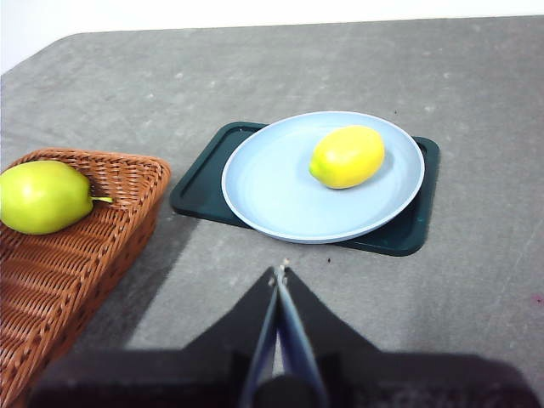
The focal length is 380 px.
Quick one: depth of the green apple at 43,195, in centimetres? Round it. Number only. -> 36
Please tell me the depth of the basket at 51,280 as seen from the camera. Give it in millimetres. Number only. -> 359
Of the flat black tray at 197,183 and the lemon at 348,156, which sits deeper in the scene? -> flat black tray
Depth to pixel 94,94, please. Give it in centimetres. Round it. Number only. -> 66
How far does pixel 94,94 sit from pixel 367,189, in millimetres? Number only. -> 522
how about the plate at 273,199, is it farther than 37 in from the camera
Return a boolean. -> false
